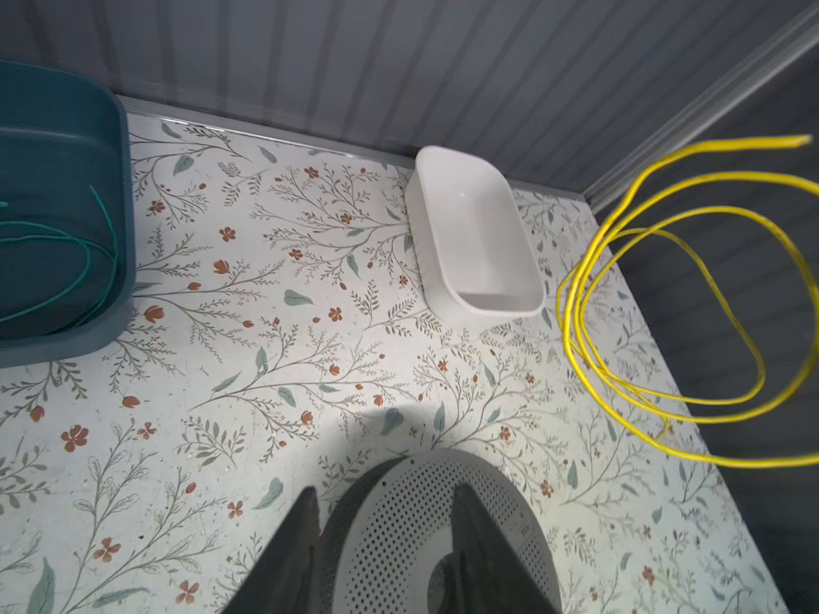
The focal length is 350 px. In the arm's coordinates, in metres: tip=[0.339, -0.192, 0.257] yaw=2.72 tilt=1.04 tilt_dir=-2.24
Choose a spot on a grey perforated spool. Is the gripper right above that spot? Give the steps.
Grey perforated spool: at (396, 542)
Going straight down, the gripper lands at: (270, 517)
Error right in the image ≈ 0.086 m
Error up in the image ≈ -0.016 m
Image right, in the arm's axes = (cos(yaw), sin(yaw)) = (cos(2.72), sin(2.72)) = (-0.912, 0.409)
Image up, in the arm's axes = (-sin(yaw), cos(yaw)) = (-0.409, -0.912)
Move = error right * image right + error up * image up = 0.086 * (-0.912, 0.409) + (-0.016) * (-0.409, -0.912) = (-0.072, 0.050) m
New position = tip + move = (0.339, -0.192) + (-0.072, 0.050) = (0.267, -0.142) m
Length of the move = sqrt((-0.072)^2 + 0.050^2) = 0.088 m
Lined up (within 0.02 m)? 0.088 >= 0.02, so no
